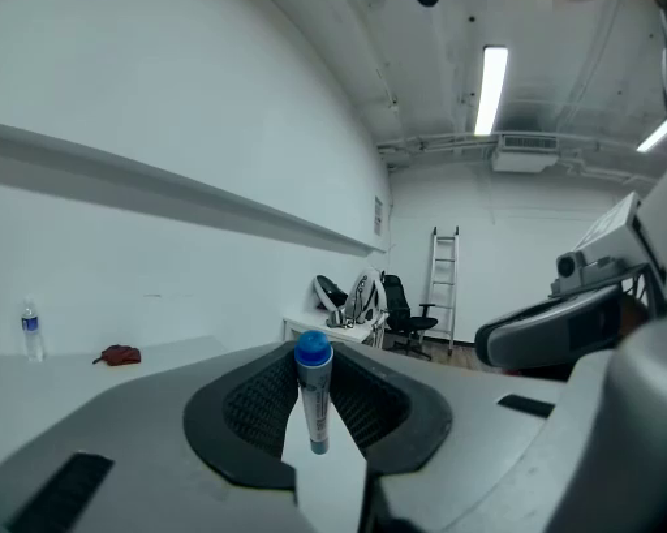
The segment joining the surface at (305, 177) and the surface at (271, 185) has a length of 0.32 meters.
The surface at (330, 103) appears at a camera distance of 1.35 meters.
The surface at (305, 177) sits 1.16 meters from the camera.
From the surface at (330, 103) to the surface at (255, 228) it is 1.28 meters.
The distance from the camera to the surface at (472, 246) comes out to 2.76 meters.
